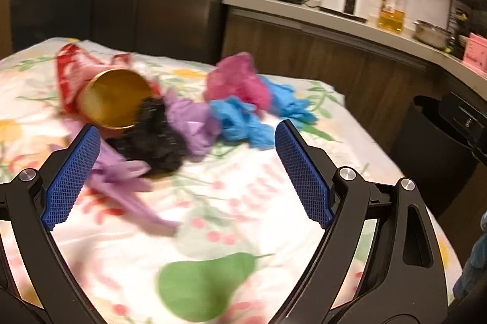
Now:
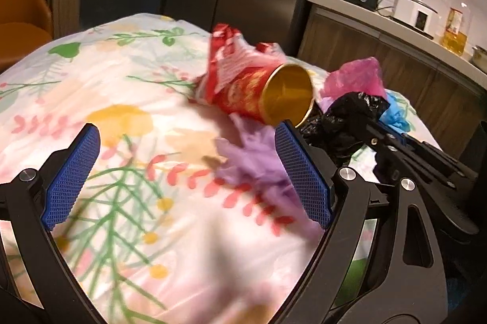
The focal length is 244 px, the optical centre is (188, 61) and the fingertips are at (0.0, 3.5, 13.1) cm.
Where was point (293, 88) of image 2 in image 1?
[122, 92]
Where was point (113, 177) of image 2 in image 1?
out of view
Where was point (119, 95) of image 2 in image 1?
[6, 112]
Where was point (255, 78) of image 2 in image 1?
[85, 87]
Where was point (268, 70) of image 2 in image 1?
[92, 79]
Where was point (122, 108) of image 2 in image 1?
[4, 122]
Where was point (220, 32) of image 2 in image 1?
[64, 50]
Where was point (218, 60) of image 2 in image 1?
[67, 74]
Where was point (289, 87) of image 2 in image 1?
[116, 91]
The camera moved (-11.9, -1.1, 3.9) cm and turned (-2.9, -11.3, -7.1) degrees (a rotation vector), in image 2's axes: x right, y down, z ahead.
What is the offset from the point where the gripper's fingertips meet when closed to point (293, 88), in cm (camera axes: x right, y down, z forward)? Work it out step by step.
Same point in image 1: (122, 92)
Lens distortion: too large to triangulate
Depth ~ 21.6 cm
Right of the camera ~ 10.1 cm
Down from the camera ~ 2.6 cm
From the fingertips = (right, down, depth) - fingertips = (10.1, 2.6, 21.6) - (0.0, 3.5, 13.1) = (10.1, -0.9, 8.5) cm
Would closing now pinch that exact spot? no
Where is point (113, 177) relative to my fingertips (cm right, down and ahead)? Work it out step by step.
Same point in image 1: out of view, so can't triangulate
Depth ~ 16.1 cm
Right of the camera ~ -5.6 cm
Down from the camera ~ 8.6 cm
From the fingertips = (right, down, depth) - fingertips = (-5.6, 8.6, 16.1) - (0.0, 3.5, 13.1) = (-5.6, 5.1, 3.0) cm
Would closing now pinch that exact spot? no
